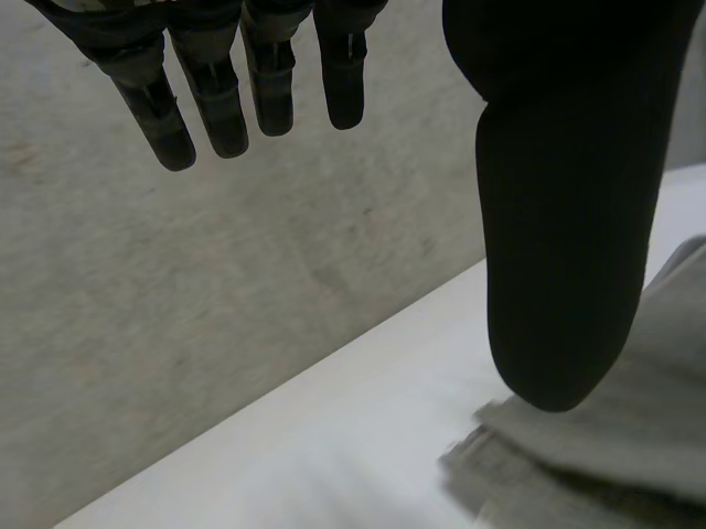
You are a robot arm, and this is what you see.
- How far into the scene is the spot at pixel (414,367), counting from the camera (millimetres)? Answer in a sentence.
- Relative to the camera, the spot at pixel (414,367) sits at a depth of 487 mm.
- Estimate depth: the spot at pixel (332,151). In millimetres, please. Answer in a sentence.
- The distance between the camera and the spot at pixel (332,151) comes out to 665 mm.
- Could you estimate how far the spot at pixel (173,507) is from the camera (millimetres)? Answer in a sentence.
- The depth at the spot at pixel (173,507) is 429 mm.
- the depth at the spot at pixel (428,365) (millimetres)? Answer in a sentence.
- Seen from the camera, the spot at pixel (428,365) lies at a depth of 478 mm.
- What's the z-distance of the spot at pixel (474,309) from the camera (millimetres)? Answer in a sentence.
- The estimated depth of the spot at pixel (474,309) from the camera is 572 mm.
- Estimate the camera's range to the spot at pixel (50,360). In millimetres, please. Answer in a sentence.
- The camera sees the spot at pixel (50,360) at a depth of 515 mm.
